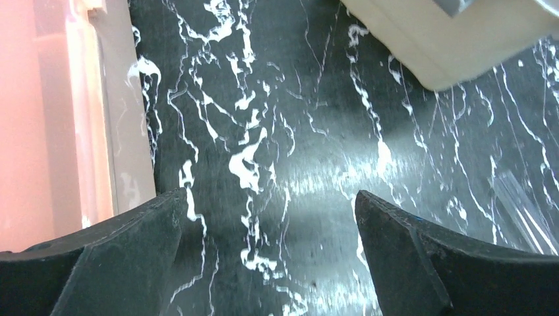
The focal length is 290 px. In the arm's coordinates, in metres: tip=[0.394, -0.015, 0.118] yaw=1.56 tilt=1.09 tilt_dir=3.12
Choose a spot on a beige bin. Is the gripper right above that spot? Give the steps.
Beige bin: pixel (455, 46)
Spot straight below the gripper: (269, 205)
Gap right in the image ≈ 0.133 m
Gap up in the image ≈ 0.109 m
Image right, in the arm's axes = (cos(yaw), sin(yaw)) = (cos(1.56), sin(1.56)) = (0.011, 1.000)
Image up, in the arm's axes = (-sin(yaw), cos(yaw)) = (-1.000, 0.011)
Move = gap right * image right + gap up * image up = 0.133 * (0.011, 1.000) + 0.109 * (-1.000, 0.011) = (-0.108, 0.134) m
Goal = tip + move = (0.394, -0.015) + (-0.108, 0.134) = (0.286, 0.119) m
Distance to move = sqrt((-0.108)^2 + 0.134^2) = 0.172 m
Lined up (within 0.02 m)? 0.172 >= 0.02, so no
